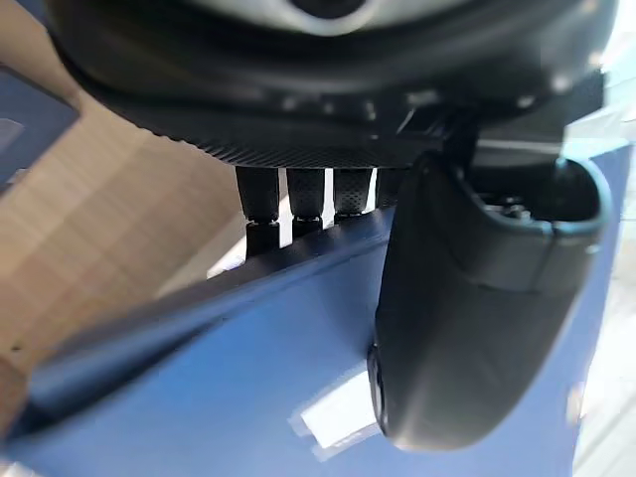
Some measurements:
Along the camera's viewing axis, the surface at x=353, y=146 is 2.7 inches out.
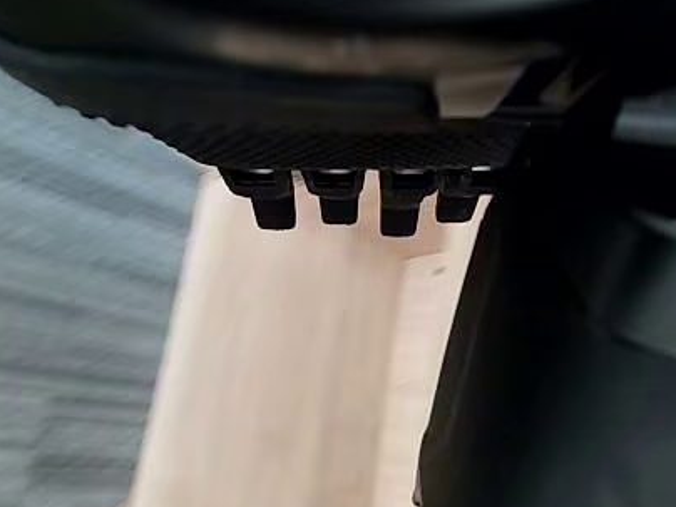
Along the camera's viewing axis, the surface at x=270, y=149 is 3.0 inches out.
